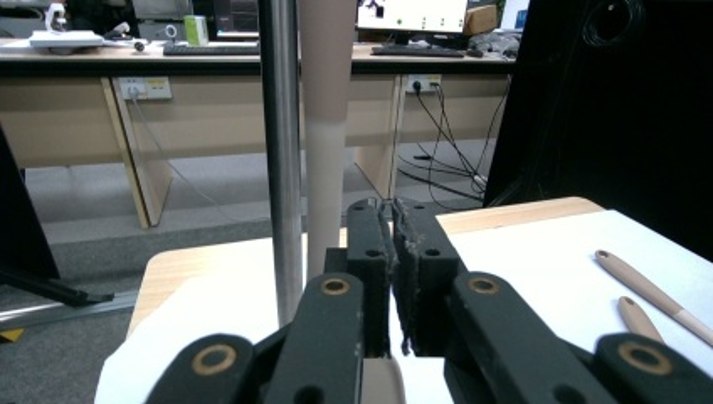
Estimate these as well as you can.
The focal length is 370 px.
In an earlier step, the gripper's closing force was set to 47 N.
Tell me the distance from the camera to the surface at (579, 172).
1.39 m
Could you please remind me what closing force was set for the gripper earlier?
It was 47 N.
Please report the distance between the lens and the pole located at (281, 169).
0.20 m
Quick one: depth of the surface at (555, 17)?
1.25 m
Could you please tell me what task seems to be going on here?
A robot gripper seems to be working at a table with some handled utensils on it, though the exact task isn't clear.
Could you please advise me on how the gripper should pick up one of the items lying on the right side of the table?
Close the jaws gently around the middle of its handle and lift it slowly so it doesn't slip or roll.
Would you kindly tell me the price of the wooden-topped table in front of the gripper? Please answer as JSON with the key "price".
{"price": "can't tell from the photo"}
